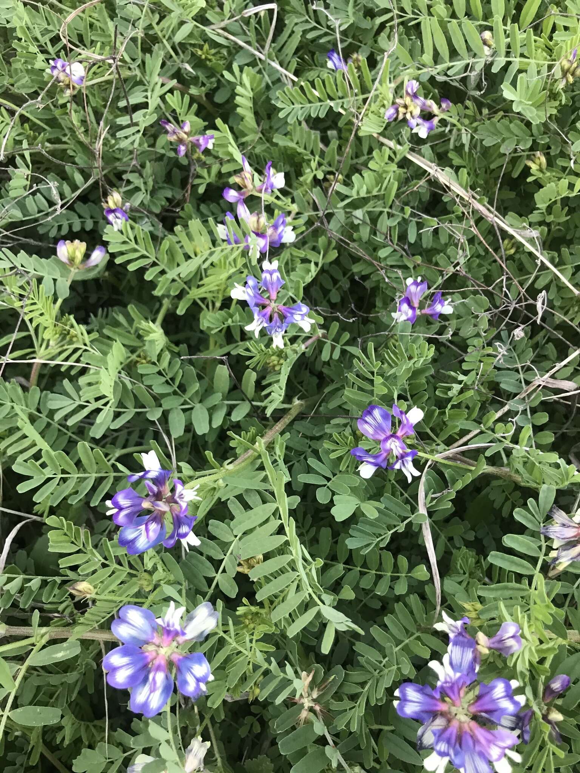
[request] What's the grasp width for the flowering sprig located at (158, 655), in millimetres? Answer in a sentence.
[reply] Measured across, the flowering sprig located at (158, 655) comes to 28 millimetres.
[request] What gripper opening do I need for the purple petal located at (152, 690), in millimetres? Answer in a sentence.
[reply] The width of the purple petal located at (152, 690) is 8 millimetres.
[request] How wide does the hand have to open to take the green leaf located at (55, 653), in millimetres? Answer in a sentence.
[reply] The green leaf located at (55, 653) measures 5 millimetres across.
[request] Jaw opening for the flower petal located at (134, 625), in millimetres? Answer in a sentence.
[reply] Measured across, the flower petal located at (134, 625) comes to 9 millimetres.
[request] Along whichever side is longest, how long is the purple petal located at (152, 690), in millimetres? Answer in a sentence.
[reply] Physically, the purple petal located at (152, 690) is about 14 millimetres in length.
